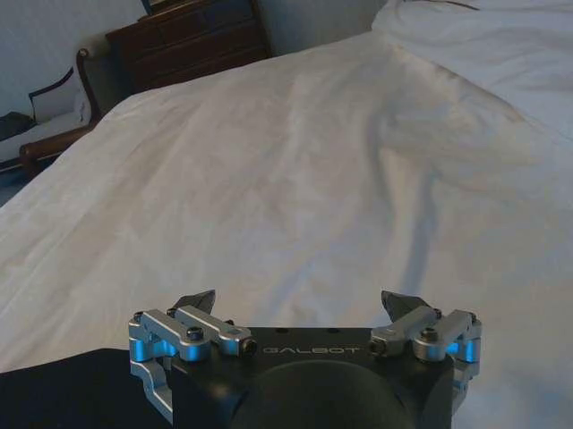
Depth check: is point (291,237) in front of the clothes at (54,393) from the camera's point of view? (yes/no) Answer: No.
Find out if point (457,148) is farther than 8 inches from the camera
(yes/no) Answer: Yes.
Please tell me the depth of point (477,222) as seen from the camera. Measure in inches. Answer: 14.1
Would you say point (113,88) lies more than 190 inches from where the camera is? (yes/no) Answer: No.
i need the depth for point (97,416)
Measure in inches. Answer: 11.2
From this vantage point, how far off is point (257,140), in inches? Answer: 26.2
